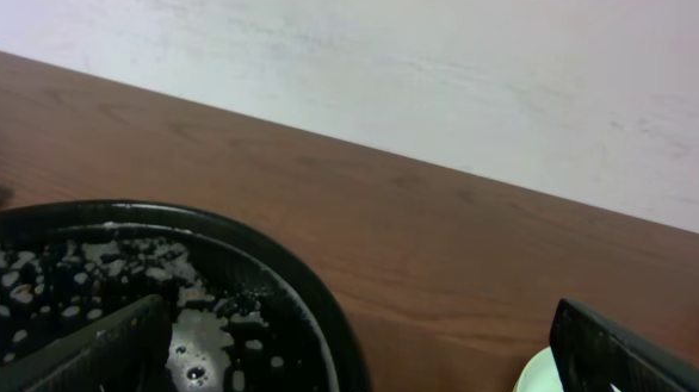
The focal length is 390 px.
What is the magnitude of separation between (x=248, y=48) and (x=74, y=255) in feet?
1.268

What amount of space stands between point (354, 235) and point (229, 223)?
12.9 cm

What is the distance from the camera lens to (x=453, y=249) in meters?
0.427

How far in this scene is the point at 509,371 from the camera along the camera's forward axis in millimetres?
302

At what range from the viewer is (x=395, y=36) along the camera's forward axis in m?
0.535

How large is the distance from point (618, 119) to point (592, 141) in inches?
1.68

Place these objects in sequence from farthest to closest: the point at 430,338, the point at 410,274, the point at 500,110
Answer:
the point at 500,110 → the point at 410,274 → the point at 430,338

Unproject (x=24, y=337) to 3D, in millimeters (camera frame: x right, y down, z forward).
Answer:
(-206, 90, 248)

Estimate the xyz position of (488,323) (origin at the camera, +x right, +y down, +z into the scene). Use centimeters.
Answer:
(12.3, 11.3, 34.1)

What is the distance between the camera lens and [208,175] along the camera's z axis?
456 millimetres

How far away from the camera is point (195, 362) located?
0.835ft

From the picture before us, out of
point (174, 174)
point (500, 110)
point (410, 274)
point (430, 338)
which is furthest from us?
point (500, 110)

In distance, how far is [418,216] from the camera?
47.2 cm

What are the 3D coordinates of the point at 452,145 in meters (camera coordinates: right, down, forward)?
(0.160, -0.077, 0.594)

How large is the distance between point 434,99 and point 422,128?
0.154ft

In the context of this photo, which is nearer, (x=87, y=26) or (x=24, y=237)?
(x=24, y=237)

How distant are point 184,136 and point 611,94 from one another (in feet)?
1.934

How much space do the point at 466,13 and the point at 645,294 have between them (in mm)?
403

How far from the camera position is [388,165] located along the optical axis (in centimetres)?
57.7

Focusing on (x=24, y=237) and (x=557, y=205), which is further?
(x=557, y=205)

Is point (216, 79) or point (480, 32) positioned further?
point (216, 79)

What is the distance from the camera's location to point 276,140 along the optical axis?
57.4 cm

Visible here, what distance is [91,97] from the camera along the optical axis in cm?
57.3
